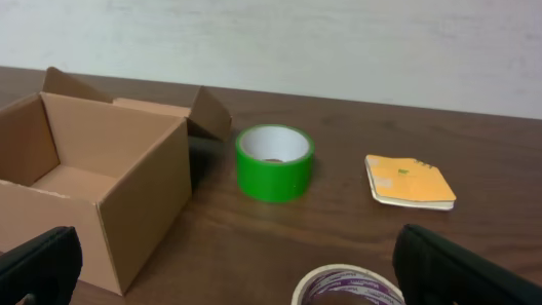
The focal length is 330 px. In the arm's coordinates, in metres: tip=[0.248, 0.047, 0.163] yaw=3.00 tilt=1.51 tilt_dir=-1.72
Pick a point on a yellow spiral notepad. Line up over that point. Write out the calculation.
Yellow spiral notepad: pixel (409, 185)
Where the gripper would land: below the image
Offset right in the image ≈ 0.186 m
Offset up in the image ≈ 0.224 m
Image right, in the arm's axes = (cos(yaw), sin(yaw)) = (cos(3.00), sin(3.00)) = (-0.990, 0.141)
Image up, in the arm's axes = (-sin(yaw), cos(yaw)) = (-0.141, -0.990)
Move = offset right × image right + offset up × image up = 0.186 × (-0.990, 0.141) + 0.224 × (-0.141, -0.990) = (-0.216, -0.196) m
Goal = tip + move = (0.248, 0.047) + (-0.216, -0.196) = (0.032, -0.149) m
Distance to move = √((-0.216)² + (-0.196)²) = 0.292 m
Lined up before moving (within 0.02 m)? 0.292 ≥ 0.02, so no
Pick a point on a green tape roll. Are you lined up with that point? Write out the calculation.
Green tape roll: pixel (274, 146)
Where the gripper would land: below the image
Offset right in the image ≈ 0.047 m
Offset up in the image ≈ 0.295 m
Image right, in the arm's axes = (cos(yaw), sin(yaw)) = (cos(3.00), sin(3.00)) = (-0.990, 0.141)
Image up, in the arm's axes = (-sin(yaw), cos(yaw)) = (-0.141, -0.990)
Move = offset right × image right + offset up × image up = 0.047 × (-0.990, 0.141) + 0.295 × (-0.141, -0.990) = (-0.088, -0.285) m
Goal = tip + move = (0.248, 0.047) + (-0.088, -0.285) = (0.160, -0.238) m
Distance to move = √((-0.088)² + (-0.285)²) = 0.298 m
Lined up (within 0.02 m)? 0.298 ≥ 0.02, so no
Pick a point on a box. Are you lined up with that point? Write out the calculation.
Box: pixel (71, 159)
Where the gripper would land: below the image
Offset right in the image ≈ -0.206 m
Offset up in the image ≈ 0.279 m
Image right, in the arm's axes = (cos(yaw), sin(yaw)) = (cos(3.00), sin(3.00)) = (-0.990, 0.141)
Image up, in the arm's axes = (-sin(yaw), cos(yaw)) = (-0.141, -0.990)
Move = offset right × image right + offset up × image up = -0.206 × (-0.990, 0.141) + 0.279 × (-0.141, -0.990) = (0.165, -0.305) m
Goal = tip + move = (0.248, 0.047) + (0.165, -0.305) = (0.413, -0.258) m
Distance to move = √(0.165² + (-0.305)²) = 0.347 m
Lined up (within 0.02 m)? 0.347 ≥ 0.02, so no
